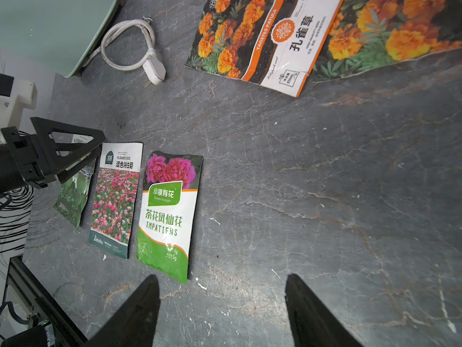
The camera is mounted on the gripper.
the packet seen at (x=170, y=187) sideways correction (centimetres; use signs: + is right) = -7.4
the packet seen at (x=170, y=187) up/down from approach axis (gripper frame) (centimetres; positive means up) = -4.6
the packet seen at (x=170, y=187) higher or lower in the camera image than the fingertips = higher
